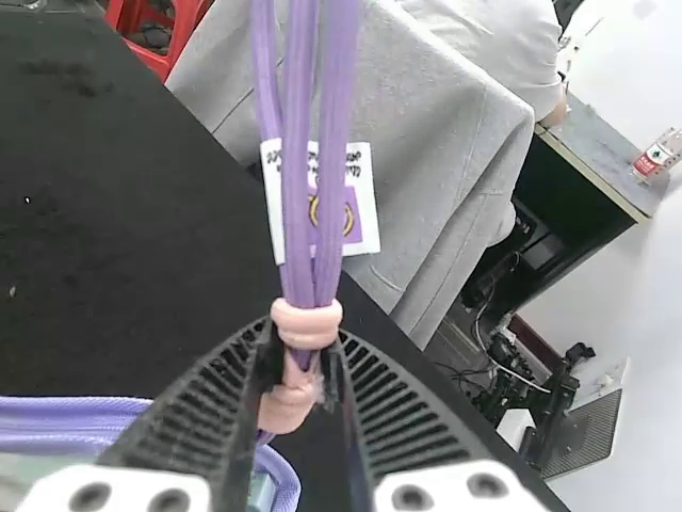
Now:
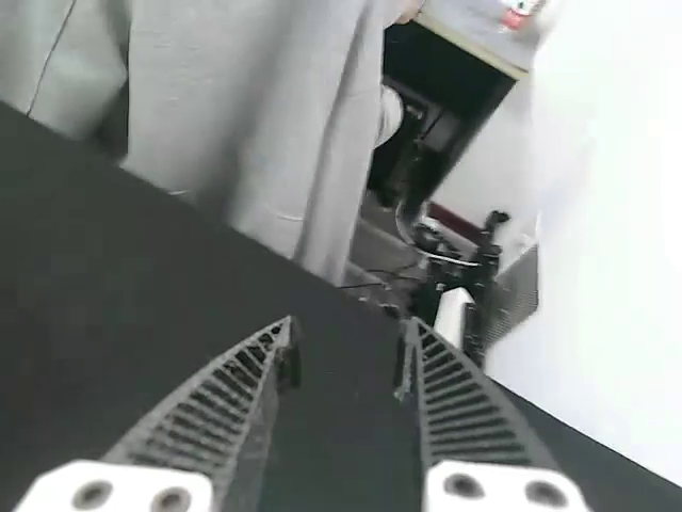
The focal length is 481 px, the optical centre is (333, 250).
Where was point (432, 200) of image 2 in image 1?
[516, 313]
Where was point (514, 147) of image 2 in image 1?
[616, 286]
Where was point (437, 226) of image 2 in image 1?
[515, 341]
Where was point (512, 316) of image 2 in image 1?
[577, 456]
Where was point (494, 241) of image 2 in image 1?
[574, 374]
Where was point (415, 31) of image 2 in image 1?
[540, 149]
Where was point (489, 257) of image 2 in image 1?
[565, 388]
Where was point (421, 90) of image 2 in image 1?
[532, 207]
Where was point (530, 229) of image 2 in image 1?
[615, 372]
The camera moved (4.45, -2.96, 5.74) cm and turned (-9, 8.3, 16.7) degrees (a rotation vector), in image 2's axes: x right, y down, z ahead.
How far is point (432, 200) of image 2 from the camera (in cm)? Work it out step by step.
Match in image 1: (516, 313)
Lens distortion: small
With the camera's turn undone = (516, 313) rotated by (9, -8.3, -16.7) degrees = (440, 194)
Parallax in x = 440 - 432 = 8 px, too small to triangulate
Estimated depth ≈ 188.8 cm
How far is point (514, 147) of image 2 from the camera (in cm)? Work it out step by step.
Match in image 1: (616, 286)
Lens distortion: small
With the camera's turn undone = (616, 286) rotated by (9, -8.3, -16.7) degrees = (521, 143)
Parallax in x = 521 - 514 = 7 px, too small to triangulate
Estimated depth ≈ 168.3 cm
